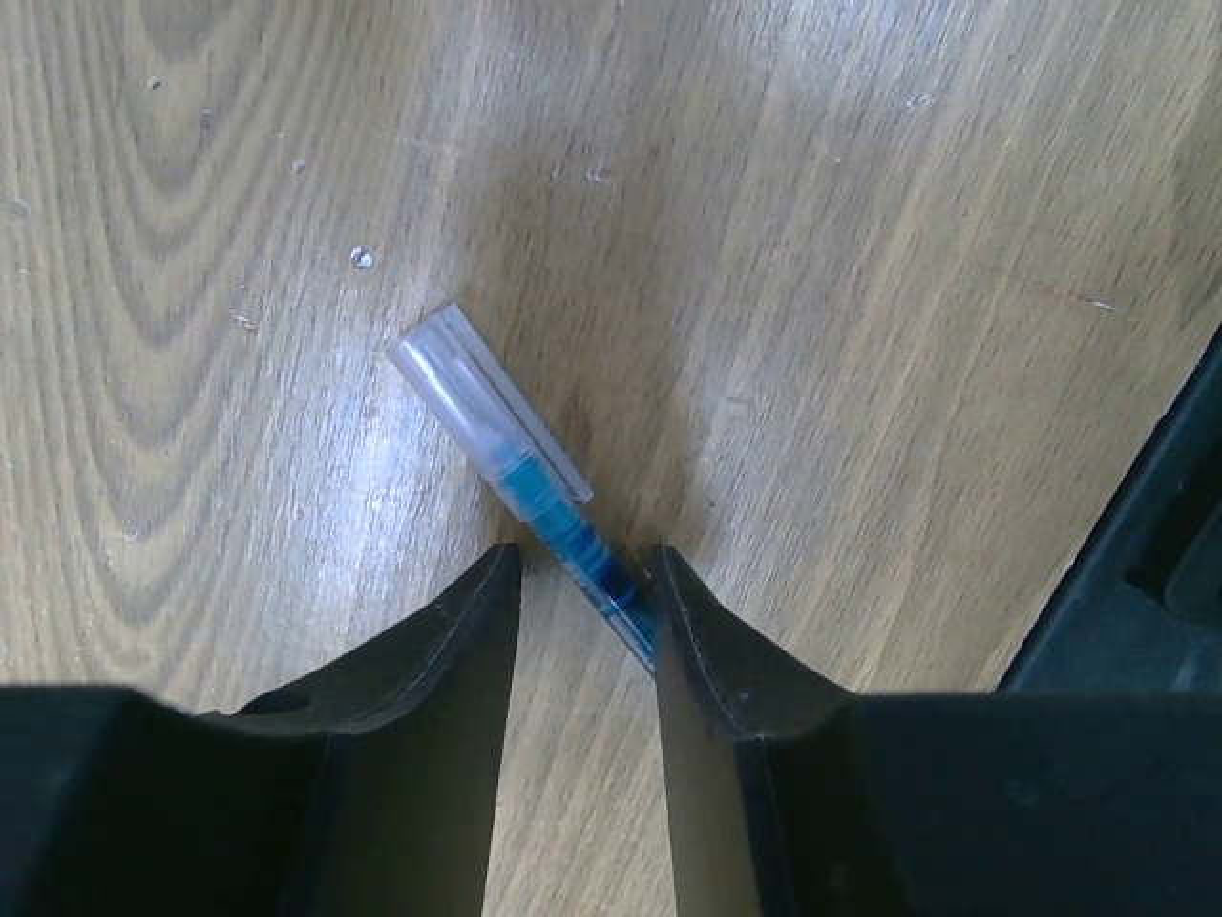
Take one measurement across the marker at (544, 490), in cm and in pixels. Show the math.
Real size ≈ 1.4 cm
Edges: (514, 513), (573, 469)
Apparent size = sqrt((573 - 514)^2 + (513 - 469)^2) = 74 px
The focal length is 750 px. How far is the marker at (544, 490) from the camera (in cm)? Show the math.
Distance from the camera = focal length * real size / apparent size = 750 * 1.4 / 74 = 14.2 cm
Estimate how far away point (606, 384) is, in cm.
14.0
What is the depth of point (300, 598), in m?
0.15
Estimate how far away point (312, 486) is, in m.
0.14
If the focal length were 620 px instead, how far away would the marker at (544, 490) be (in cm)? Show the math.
Distance from the camera = focal length * real size / apparent size = 620 * 1.4 / 74 = 11.7 cm
